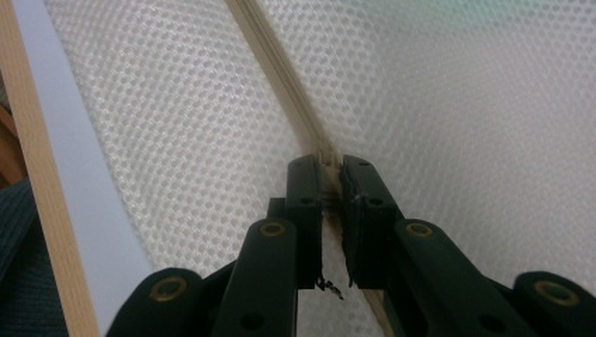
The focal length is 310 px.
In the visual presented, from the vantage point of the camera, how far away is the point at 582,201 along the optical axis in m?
0.135

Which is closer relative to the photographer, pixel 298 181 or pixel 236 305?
pixel 236 305

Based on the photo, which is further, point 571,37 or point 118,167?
point 571,37

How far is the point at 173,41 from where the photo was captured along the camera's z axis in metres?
0.130

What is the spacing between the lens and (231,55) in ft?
0.374

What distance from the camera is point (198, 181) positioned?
0.104 m

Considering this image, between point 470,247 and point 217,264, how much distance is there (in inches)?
3.60

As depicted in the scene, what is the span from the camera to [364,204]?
0.075 metres

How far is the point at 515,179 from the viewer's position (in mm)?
132

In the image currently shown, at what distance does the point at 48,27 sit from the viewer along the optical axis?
0.506 ft

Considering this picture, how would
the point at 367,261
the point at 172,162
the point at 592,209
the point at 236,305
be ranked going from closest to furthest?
the point at 236,305 → the point at 367,261 → the point at 172,162 → the point at 592,209

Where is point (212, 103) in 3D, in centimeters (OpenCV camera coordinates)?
(-3.0, -2.4, 11.0)

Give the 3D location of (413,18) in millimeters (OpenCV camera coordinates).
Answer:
(54, -70, 141)

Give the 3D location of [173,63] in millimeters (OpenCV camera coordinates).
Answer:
(-52, -45, 128)

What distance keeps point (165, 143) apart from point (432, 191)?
9.8 cm

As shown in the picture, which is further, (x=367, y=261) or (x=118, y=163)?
(x=118, y=163)

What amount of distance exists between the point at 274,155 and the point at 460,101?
92mm

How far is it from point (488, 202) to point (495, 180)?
0.41 inches

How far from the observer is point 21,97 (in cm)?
15.3

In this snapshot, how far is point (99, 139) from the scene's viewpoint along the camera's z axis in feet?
0.408

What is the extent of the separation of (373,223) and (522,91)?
12.0 centimetres

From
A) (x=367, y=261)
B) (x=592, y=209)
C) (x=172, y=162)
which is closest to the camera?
(x=367, y=261)

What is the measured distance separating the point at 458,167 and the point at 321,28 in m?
0.082
